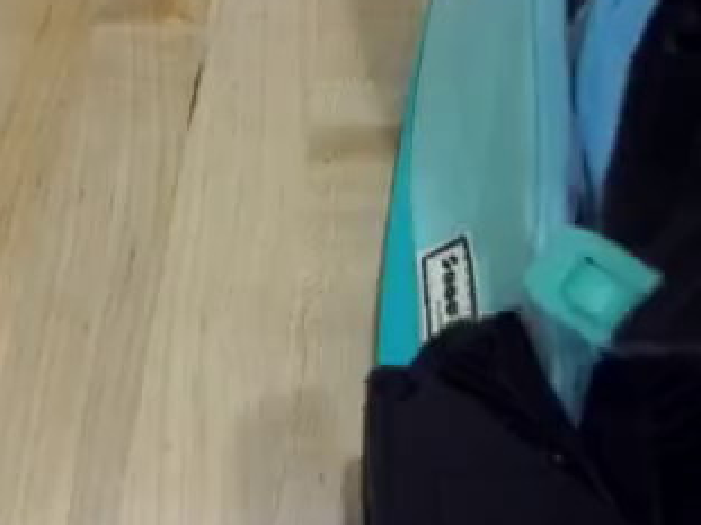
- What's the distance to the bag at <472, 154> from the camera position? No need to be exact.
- About 21 centimeters.
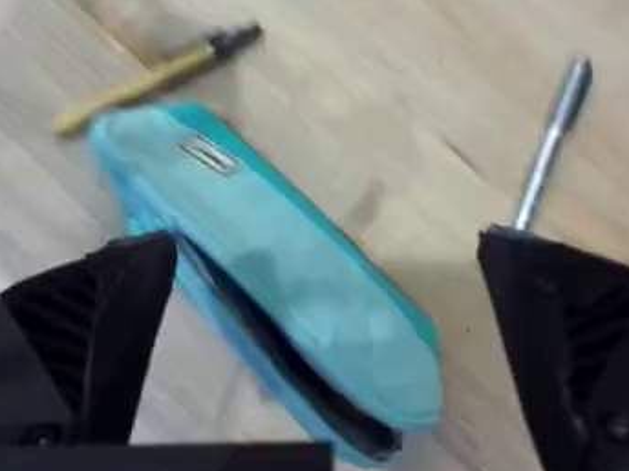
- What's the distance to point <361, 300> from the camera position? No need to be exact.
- About 33 centimeters.
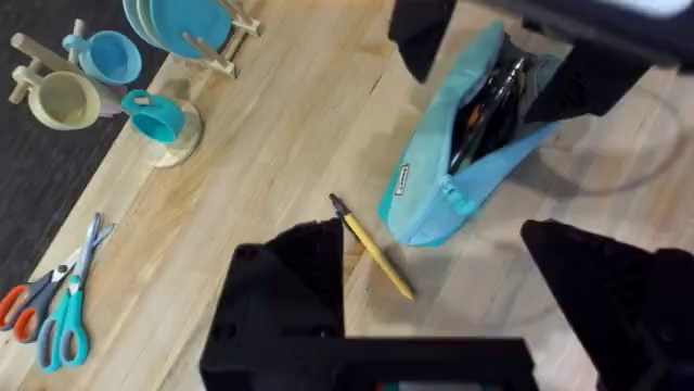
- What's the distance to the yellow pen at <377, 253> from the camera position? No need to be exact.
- About 43 centimeters.
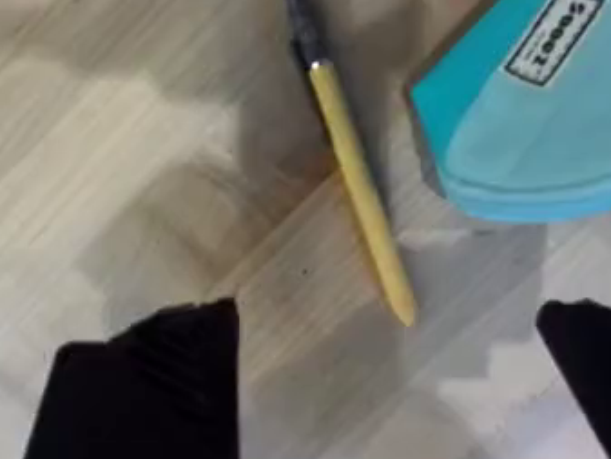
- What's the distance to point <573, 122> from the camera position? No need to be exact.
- About 22 centimeters.
